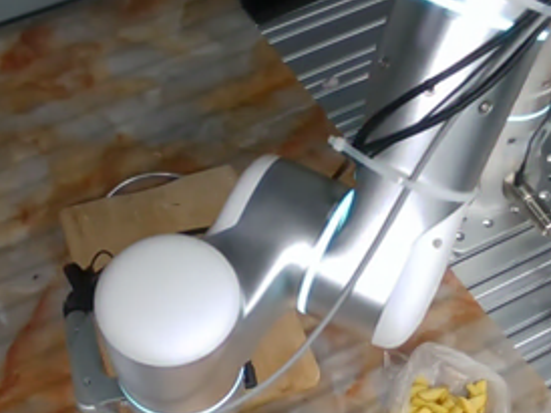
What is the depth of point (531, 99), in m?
1.056
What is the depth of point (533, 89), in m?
1.041
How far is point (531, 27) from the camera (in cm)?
57.0
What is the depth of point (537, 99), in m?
1.059
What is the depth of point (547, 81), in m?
1.035
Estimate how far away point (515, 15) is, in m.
0.560
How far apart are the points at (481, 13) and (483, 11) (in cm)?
0.2
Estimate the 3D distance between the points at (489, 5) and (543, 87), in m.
0.523
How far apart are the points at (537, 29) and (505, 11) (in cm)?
3.0
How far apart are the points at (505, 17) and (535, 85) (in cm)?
50.6
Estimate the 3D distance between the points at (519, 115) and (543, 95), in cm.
3.6
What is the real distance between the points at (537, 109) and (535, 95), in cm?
2.9
